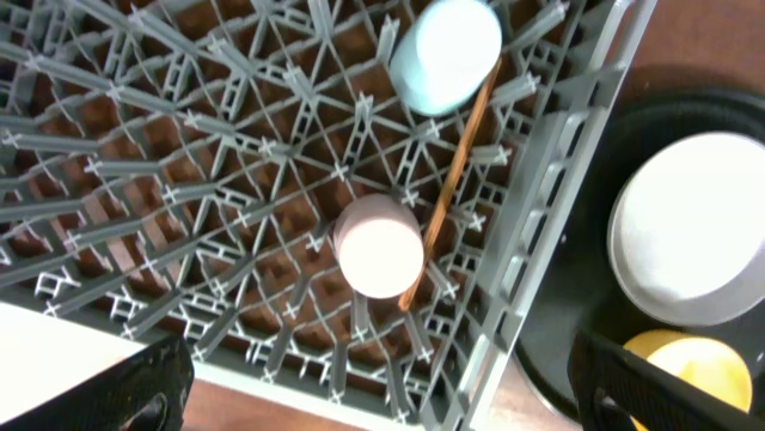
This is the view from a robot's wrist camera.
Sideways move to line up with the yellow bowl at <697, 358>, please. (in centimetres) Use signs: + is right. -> 31.9
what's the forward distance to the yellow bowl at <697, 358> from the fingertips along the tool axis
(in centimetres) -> 21.6
